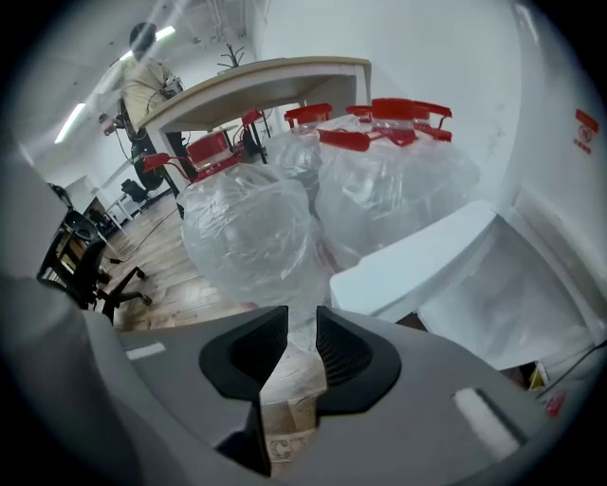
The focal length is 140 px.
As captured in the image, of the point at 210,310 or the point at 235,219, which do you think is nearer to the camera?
the point at 235,219

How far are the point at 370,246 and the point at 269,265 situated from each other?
14.3 centimetres

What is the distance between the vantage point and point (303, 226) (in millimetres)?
213

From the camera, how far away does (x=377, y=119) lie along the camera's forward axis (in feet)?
0.49

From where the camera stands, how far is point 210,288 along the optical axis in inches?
22.33

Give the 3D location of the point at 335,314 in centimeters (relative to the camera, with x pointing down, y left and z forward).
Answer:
(5.2, -2.1, 9.1)

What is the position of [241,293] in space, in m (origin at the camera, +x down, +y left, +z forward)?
(0.085, 0.101, 0.207)

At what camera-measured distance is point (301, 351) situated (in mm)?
361

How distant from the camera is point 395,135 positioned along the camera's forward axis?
5.57 inches

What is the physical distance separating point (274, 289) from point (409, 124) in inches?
12.48

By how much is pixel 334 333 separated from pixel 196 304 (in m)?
0.71

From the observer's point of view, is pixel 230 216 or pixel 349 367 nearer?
pixel 349 367

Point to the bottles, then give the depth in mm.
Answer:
[251, 233], 175 mm

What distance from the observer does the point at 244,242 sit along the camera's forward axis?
0.17 meters

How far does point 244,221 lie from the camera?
0.17 metres

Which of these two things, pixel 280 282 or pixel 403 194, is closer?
pixel 403 194

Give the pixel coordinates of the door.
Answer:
(417,261)

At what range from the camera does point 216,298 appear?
0.53 m

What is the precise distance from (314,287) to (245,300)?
150mm
